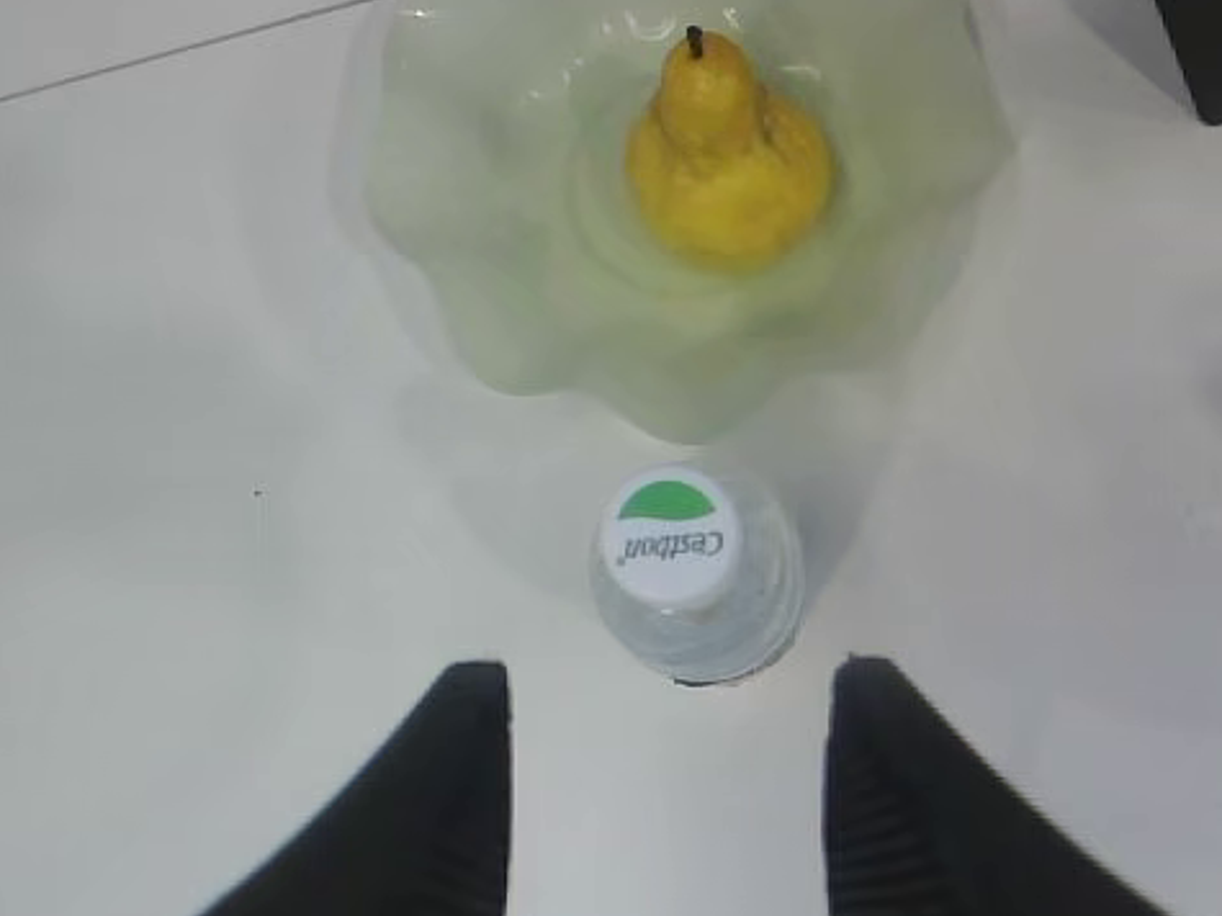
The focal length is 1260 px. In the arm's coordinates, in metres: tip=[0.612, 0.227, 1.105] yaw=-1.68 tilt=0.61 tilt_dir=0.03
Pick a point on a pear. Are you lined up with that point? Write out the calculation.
Pear: pixel (726, 158)
Spot straight below the gripper: (744, 734)
Gap right in the image: about -0.002 m
Gap up in the image: about 0.184 m
Image right, in the arm's axes = (cos(yaw), sin(yaw)) = (cos(-1.68), sin(-1.68)) = (-0.109, -0.994)
Image up, in the arm's axes = (-sin(yaw), cos(yaw)) = (0.994, -0.109)
Move = gap right * image right + gap up * image up = -0.002 * (-0.109, -0.994) + 0.184 * (0.994, -0.109) = (0.183, -0.018) m
Target = tip + move = (0.612, 0.227) + (0.183, -0.018) = (0.795, 0.209) m
Distance to move = sqrt(0.183^2 + (-0.018)^2) = 0.184 m
Lined up (within 0.02 m)? 0.184 >= 0.02, so no
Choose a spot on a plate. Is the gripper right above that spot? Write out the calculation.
Plate: pixel (490, 256)
Spot straight below the gripper: (744, 734)
Gap right in the image: about -0.089 m
Gap up in the image: about 0.167 m
Image right, in the arm's axes = (cos(yaw), sin(yaw)) = (cos(-1.68), sin(-1.68)) = (-0.109, -0.994)
Image up, in the arm's axes = (-sin(yaw), cos(yaw)) = (0.994, -0.109)
Move = gap right * image right + gap up * image up = -0.089 * (-0.109, -0.994) + 0.167 * (0.994, -0.109) = (0.176, 0.070) m
Target = tip + move = (0.612, 0.227) + (0.176, 0.070) = (0.788, 0.297) m
Distance to move = sqrt(0.176^2 + 0.070^2) = 0.189 m
Lined up (within 0.02 m)? 0.189 >= 0.02, so no
